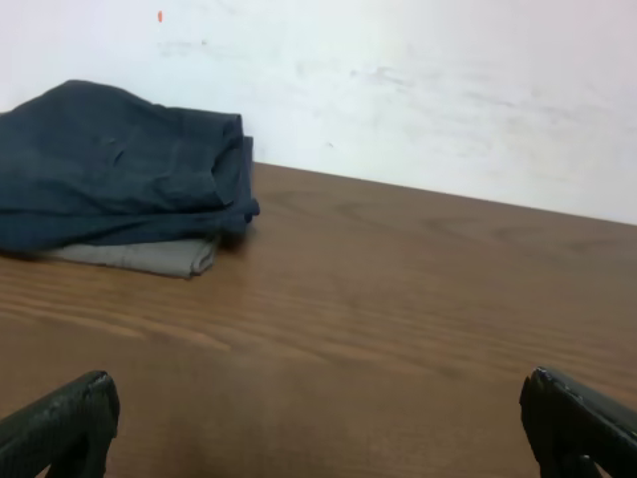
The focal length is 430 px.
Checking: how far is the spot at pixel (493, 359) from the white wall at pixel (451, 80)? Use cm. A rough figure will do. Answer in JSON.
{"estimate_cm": 35}
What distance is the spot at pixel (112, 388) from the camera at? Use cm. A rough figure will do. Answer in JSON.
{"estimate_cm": 10}
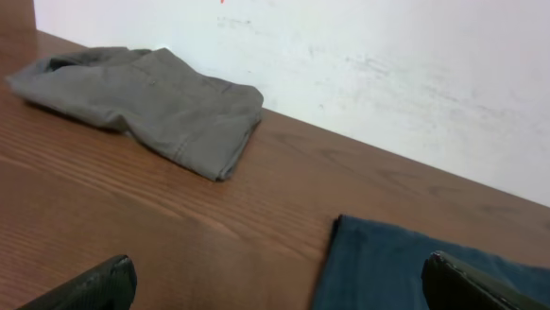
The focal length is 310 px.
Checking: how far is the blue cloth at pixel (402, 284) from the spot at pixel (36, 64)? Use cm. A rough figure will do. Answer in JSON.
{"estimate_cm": 54}
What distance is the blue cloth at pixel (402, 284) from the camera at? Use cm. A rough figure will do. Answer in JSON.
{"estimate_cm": 32}
